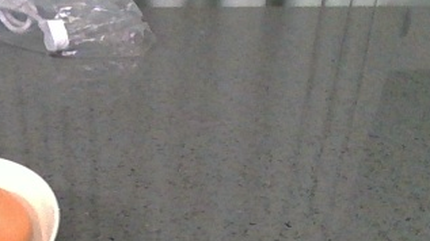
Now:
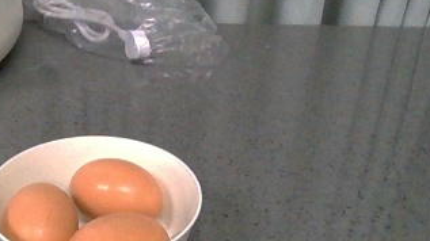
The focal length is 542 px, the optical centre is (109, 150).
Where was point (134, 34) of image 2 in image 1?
[51, 24]
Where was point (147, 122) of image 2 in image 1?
[51, 126]
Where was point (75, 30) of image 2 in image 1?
out of view
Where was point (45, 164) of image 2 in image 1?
out of view
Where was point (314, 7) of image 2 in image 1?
out of view
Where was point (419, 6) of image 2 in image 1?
out of view
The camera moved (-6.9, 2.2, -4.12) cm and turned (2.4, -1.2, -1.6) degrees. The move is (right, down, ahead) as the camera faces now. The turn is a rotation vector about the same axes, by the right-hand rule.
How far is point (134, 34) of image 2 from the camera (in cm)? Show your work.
Same point in image 1: (51, 24)
Lens distortion: small
With the camera's turn undone = (51, 24) rotated by (-2.4, 1.2, 1.6) degrees = (66, 47)
Disparity in x = 66 - 134 = -68 px
Pixels from centre = 66 - 109 = -43 px
Depth = (focal length · move right - pixels from centre · move ahead) / disparity = (542 · (-6.9) - (-43) · (-4.12)) / (-68) = (-3739.8 - 177.16) / (-68) = -3916.96 / (-68) = 57.6 cm
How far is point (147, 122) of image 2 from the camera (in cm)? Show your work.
Same point in image 1: (51, 126)
Lens distortion: small
With the camera's turn undone = (51, 126) rotated by (-2.4, 1.2, 1.6) degrees = (63, 147)
Disparity in x = 63 - 147 = -84 px
Pixels from centre = 63 - 109 = -46 px
Depth = (focal length · move right - pixels from centre · move ahead) / disparity = (542 · (-6.9) - (-46) · (-4.12)) / (-84) = (-3739.8 - 189.52) / (-84) = -3929.32 / (-84) = 46.8 cm
